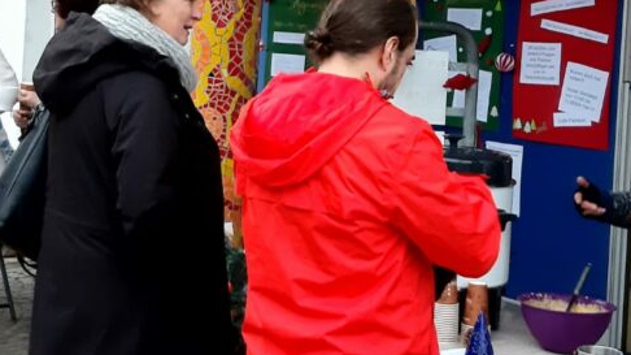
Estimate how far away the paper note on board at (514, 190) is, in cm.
615.6
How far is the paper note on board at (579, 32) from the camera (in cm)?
590.2
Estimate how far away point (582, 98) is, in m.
5.871
